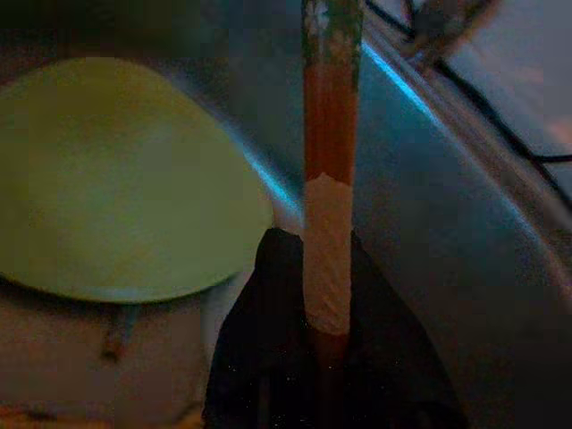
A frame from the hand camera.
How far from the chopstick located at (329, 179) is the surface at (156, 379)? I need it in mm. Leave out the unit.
224
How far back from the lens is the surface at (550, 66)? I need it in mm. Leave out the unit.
302
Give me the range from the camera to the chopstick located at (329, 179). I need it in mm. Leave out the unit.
60
